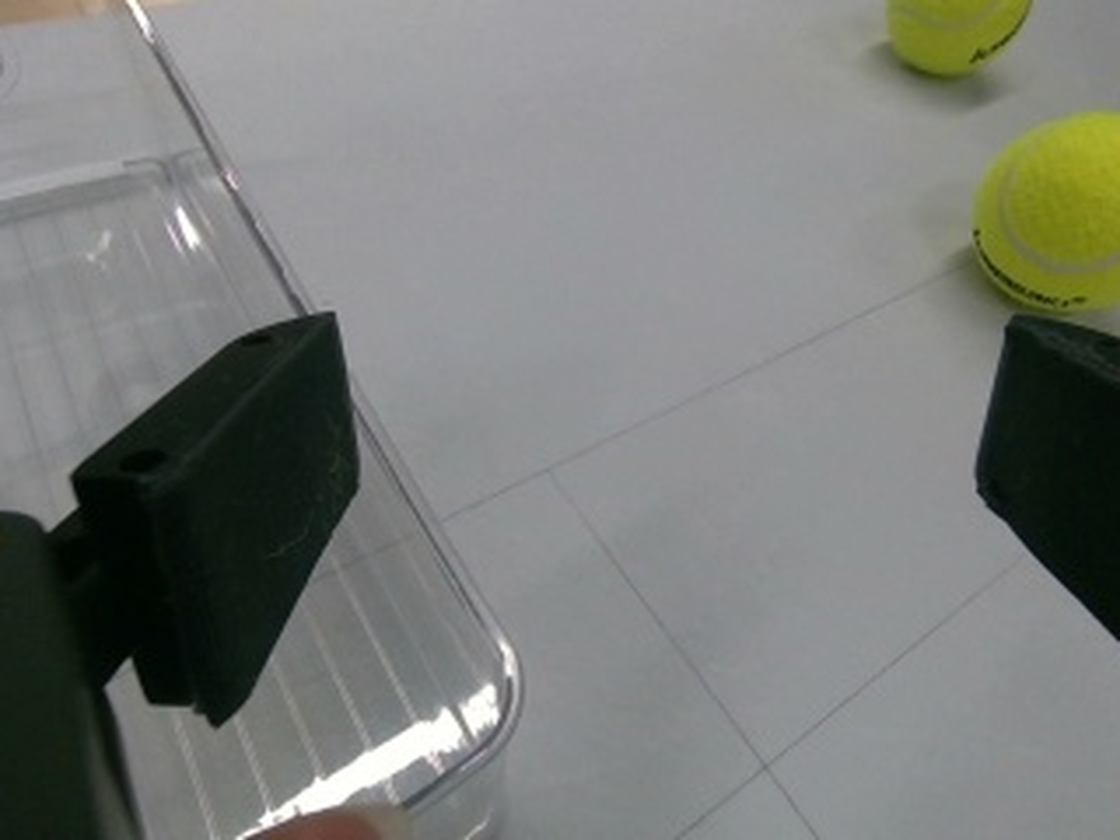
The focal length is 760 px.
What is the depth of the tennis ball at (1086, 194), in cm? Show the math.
Real span ≈ 6.2 cm
Edges: (1086, 113), (1086, 306)
Span in the image = 306 - 113 = 193 px
Depth = focal length * real span / span in the image = 760 * 6.2 / 193 = 24.4 cm
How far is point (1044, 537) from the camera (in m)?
0.088
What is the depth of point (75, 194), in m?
0.254
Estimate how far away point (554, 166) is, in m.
0.291
